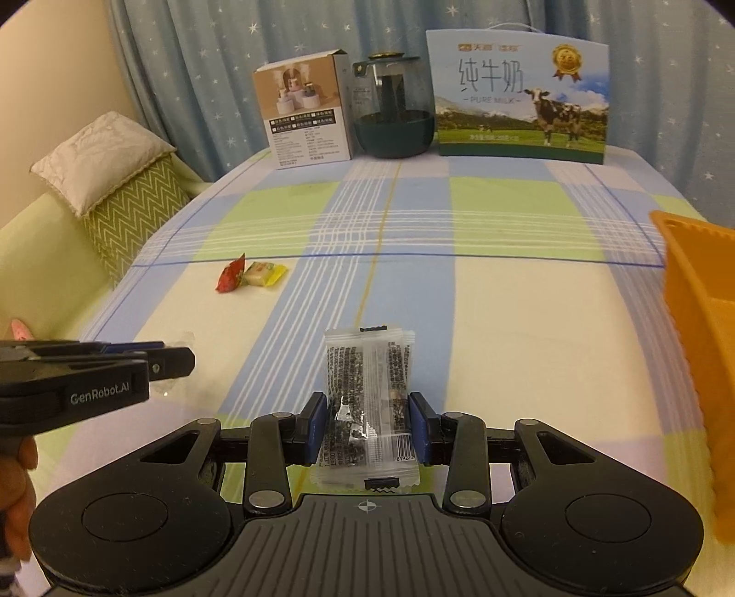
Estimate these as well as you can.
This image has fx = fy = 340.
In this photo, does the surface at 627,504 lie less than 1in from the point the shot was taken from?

No

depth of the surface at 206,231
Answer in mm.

416mm

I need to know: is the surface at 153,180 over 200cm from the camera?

No

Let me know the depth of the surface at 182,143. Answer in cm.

113.0cm

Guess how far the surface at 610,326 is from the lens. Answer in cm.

21.1cm

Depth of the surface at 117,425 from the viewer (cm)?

21.6cm

